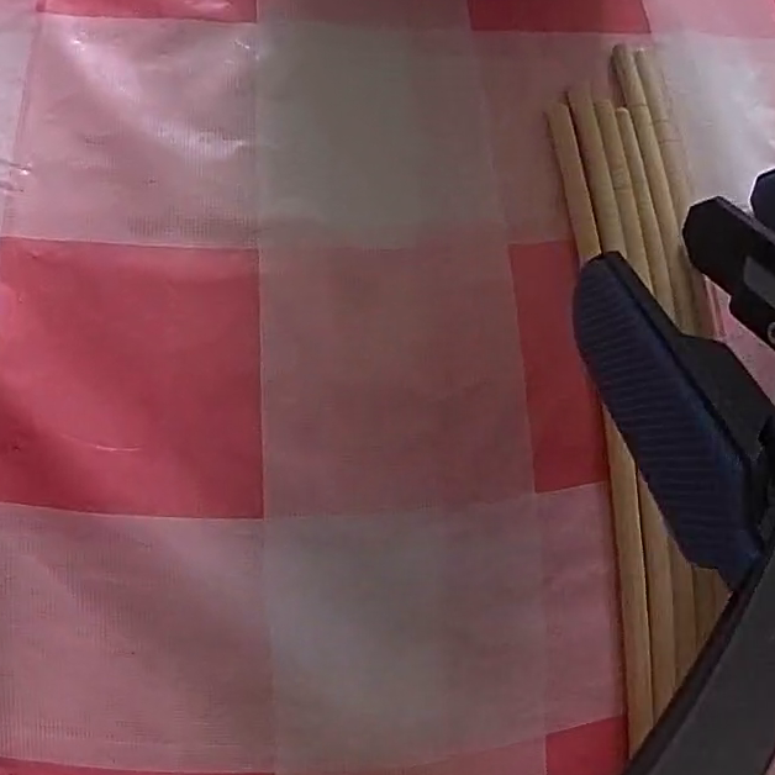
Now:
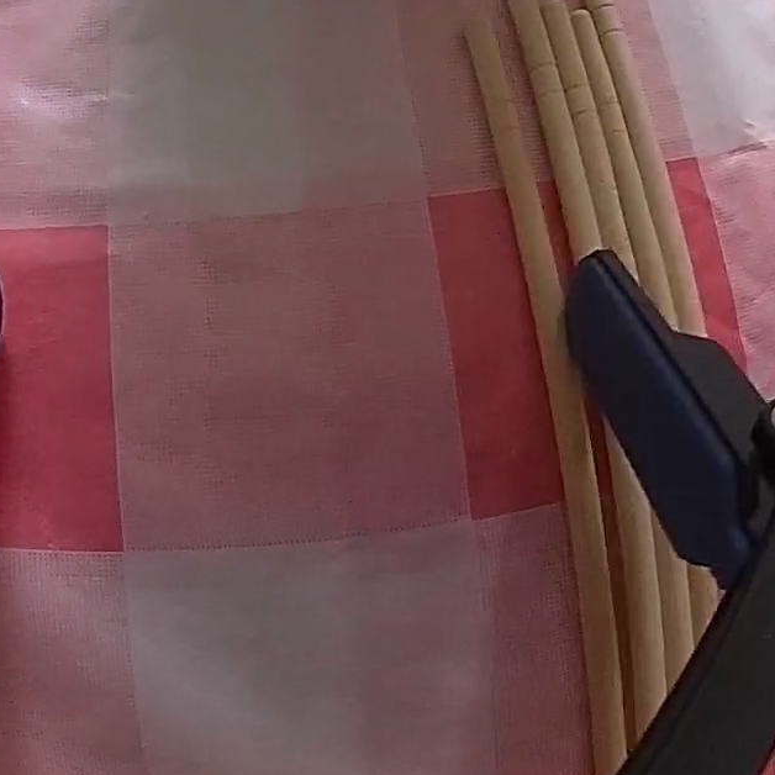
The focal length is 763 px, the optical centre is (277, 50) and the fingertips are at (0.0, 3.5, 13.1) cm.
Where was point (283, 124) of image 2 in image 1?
[398, 178]
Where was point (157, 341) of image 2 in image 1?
[296, 347]
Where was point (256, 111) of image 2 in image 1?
[376, 166]
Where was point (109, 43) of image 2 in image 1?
[254, 98]
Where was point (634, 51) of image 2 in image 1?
[660, 141]
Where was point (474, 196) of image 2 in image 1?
[542, 246]
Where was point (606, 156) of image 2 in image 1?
[638, 222]
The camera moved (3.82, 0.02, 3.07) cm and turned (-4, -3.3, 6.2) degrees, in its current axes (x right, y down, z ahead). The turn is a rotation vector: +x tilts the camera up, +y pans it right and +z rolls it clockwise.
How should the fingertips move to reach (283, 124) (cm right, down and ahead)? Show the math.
In image 1: (398, 178)
Lens distortion: small
With the camera's turn undone = (398, 178) rotated by (4, 3.3, -6.2) degrees = (453, 109)
Disparity in x = 453 − 283 = 170 px
Pixels from centre = 453 − 277 = 176 px
Depth = (focal length × move right − pixels from centre × move ahead) / disparity = (763 × 3.82 − 176 × 3.07) / 170 = (2914.66 − 540.32) / 170 = 2374.34 / 170 = 14.0 cm
Right of the camera = (x − centre x) × depth / focal length = (283 − 277) × 14.0 / 763 = 0.1 cm
Down from the camera = (y − centre y) × depth / focal length = (124 − 50) × 14.0 / 763 = 1.4 cm
Offset = (right, down, depth) − fingertips = (0.1, 1.4, 14.0) − (0.0, 3.5, 13.1) = (0.1, -2.1, 0.9) cm
Is that point where the fingertips would close? no
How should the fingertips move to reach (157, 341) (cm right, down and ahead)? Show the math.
In image 1: (296, 347)
Lens distortion: large, but it has little effect on this depth
With the camera's turn undone = (296, 347) rotated by (4, 3.3, -6.2) degrees = (368, 282)
Disparity in x = 368 − 157 = 211 px
Pixels from centre = 368 − 277 = 91 px
Depth = (focal length × move right − pixels from centre × move ahead) / disparity = (763 × 3.82 − 91 × 3.07) / 211 = (2914.66 − 279.37) / 211 = 2635.29 / 211 = 12.5 cm
Right of the camera ≈ -2.1 cm
Down from the camera ≈ 5.1 cm
Offset = (right, down, depth) − fingertips = (-2.1, 5.1, 12.5) − (0.0, 3.5, 13.1) = (-2.1, 1.6, -0.6) cm
Is that point where the fingertips would close? maybe
